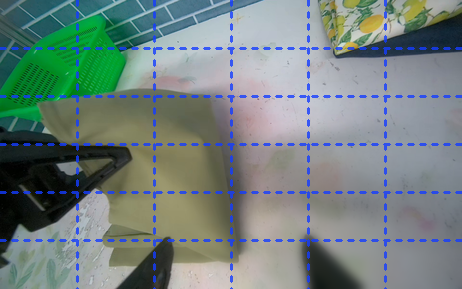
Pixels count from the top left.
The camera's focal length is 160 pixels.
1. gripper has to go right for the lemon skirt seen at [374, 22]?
yes
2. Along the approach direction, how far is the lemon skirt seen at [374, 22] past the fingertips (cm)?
approximately 19.8 cm
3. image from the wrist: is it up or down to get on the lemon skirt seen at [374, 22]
up
